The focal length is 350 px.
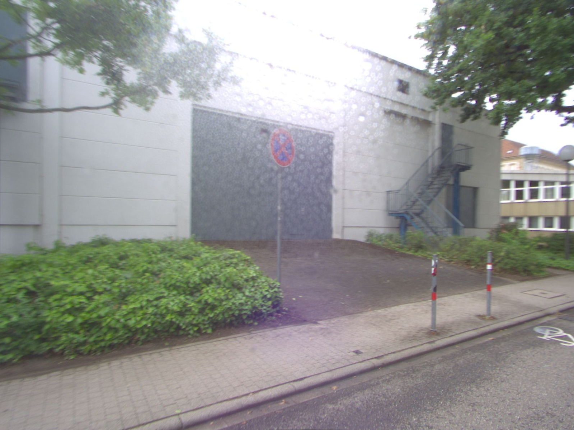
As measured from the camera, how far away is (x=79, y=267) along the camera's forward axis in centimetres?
504

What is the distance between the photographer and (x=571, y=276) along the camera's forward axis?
31.1ft

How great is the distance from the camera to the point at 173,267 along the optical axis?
5.35m

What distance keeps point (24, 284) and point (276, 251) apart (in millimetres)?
6703

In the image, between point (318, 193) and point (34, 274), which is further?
point (318, 193)

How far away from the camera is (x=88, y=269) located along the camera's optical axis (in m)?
4.72

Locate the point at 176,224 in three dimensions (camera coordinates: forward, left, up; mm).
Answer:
(11291, 3463, -286)

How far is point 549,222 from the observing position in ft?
98.5

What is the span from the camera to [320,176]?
14.2 meters

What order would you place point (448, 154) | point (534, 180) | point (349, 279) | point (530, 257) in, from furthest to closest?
1. point (534, 180)
2. point (448, 154)
3. point (530, 257)
4. point (349, 279)

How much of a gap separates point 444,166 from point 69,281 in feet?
55.7

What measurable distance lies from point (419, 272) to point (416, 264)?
103 cm

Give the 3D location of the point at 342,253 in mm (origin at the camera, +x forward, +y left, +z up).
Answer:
(10678, -1693, -1125)

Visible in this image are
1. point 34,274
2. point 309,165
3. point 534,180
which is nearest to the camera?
point 34,274

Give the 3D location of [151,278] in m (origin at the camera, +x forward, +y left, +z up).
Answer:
(4.84, 1.82, -0.83)

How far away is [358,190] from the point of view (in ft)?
49.9

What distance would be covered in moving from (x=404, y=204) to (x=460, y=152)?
5277 millimetres

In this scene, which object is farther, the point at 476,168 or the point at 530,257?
the point at 476,168

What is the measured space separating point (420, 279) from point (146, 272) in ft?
20.1

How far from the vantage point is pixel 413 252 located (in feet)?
37.4

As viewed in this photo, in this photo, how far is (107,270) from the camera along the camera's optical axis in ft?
17.1

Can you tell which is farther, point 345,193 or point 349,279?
point 345,193

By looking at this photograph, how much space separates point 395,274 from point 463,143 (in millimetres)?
13593
